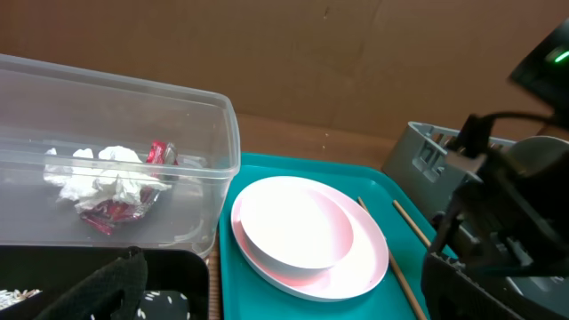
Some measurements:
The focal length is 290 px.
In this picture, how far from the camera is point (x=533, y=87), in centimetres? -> 20.3
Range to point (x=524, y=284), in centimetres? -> 31.8
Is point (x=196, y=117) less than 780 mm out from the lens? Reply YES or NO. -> YES
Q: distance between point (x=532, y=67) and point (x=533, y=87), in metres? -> 0.015
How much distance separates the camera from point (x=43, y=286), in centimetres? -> 22.2
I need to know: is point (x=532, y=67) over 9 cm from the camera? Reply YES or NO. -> YES
